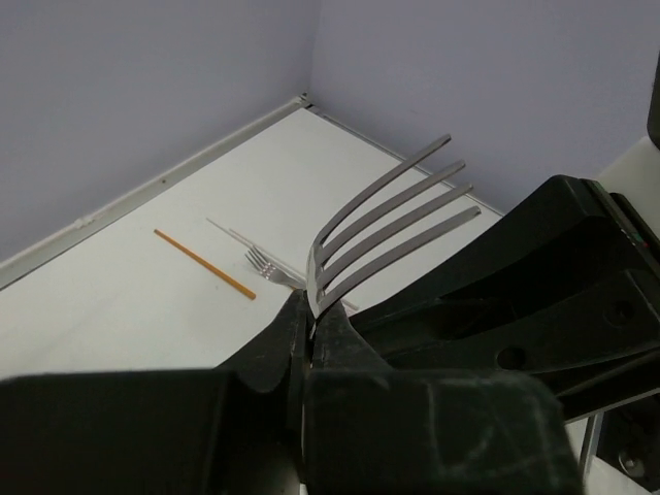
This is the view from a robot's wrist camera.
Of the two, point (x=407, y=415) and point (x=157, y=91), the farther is point (x=157, y=91).
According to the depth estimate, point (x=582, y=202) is 128 millimeters from the camera.
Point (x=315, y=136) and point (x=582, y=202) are 733 millimeters apart.
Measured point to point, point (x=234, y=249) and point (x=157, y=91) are 256 millimeters apart.
